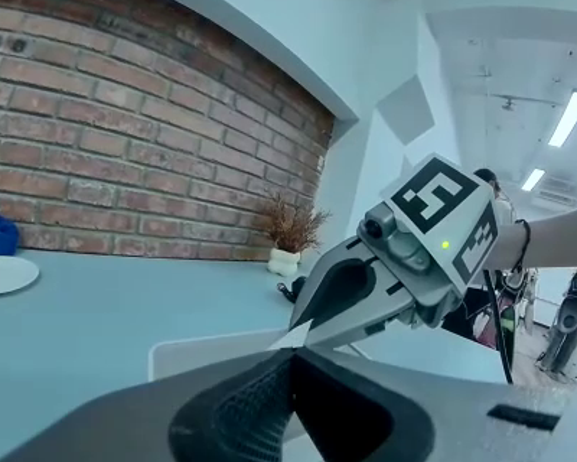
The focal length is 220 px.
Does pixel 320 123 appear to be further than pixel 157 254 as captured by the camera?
Yes

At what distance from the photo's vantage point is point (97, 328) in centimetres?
21.6

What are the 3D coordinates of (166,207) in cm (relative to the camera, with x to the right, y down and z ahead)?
(-32.7, -6.7, 54.2)

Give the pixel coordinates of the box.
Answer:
(204, 351)

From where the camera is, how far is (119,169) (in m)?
0.440

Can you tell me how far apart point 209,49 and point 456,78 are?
9.063 feet

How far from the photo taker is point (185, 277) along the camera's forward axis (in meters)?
0.477

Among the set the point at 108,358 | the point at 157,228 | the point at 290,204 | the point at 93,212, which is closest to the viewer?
the point at 108,358

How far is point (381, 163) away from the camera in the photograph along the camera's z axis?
93.1 cm

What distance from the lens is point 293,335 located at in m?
0.171

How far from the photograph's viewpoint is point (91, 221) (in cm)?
41.6

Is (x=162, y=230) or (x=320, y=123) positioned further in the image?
(x=320, y=123)

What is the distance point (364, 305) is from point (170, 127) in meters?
0.600

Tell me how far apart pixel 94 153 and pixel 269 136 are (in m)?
0.523

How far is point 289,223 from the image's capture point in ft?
2.154

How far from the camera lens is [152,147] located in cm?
48.5

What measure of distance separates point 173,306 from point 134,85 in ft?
1.714

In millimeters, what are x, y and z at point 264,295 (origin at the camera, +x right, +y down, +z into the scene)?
(-58, 155, 511)
